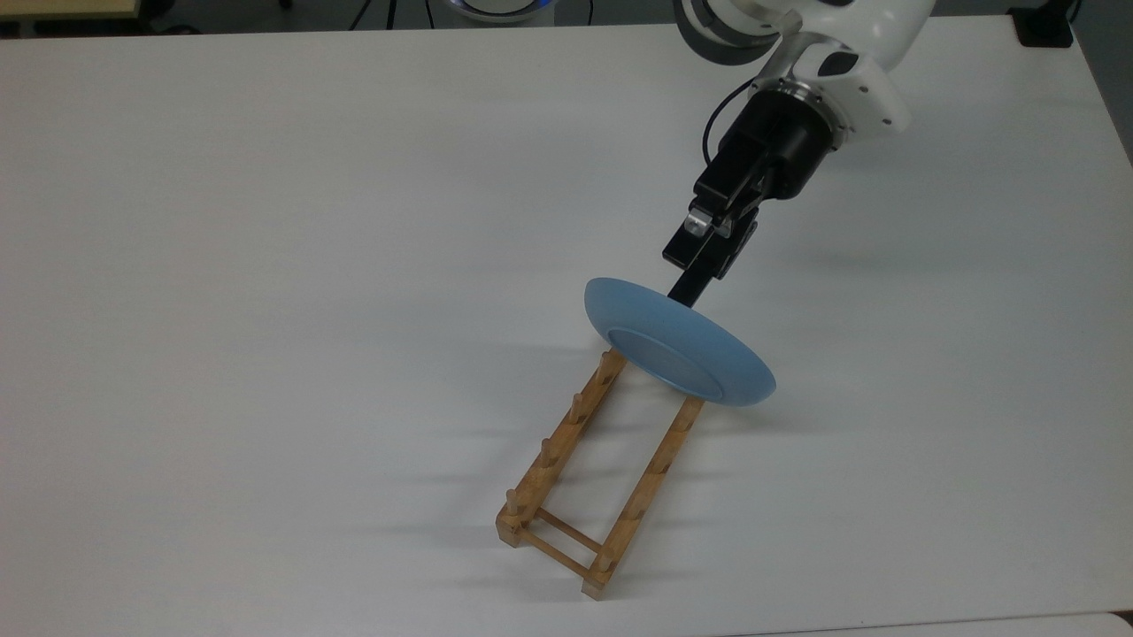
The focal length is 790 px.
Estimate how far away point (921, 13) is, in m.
0.626
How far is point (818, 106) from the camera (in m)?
0.603
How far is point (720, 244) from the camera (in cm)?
64.0
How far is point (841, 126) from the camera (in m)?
0.609
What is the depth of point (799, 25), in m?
0.623
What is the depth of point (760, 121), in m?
0.597
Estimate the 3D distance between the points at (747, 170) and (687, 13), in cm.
23.6
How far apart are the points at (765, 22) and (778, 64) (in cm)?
6.3
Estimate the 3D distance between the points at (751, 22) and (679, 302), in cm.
24.2
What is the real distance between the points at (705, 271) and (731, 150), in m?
0.123
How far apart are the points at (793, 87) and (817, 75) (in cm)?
2.7
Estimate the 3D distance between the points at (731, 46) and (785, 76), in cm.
11.9
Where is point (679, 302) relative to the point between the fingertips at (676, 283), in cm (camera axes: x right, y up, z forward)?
0.8, -1.3, 4.1
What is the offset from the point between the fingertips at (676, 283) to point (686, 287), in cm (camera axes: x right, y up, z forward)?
1.4, -0.2, 4.4
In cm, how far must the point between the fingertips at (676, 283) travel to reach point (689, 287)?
4.7
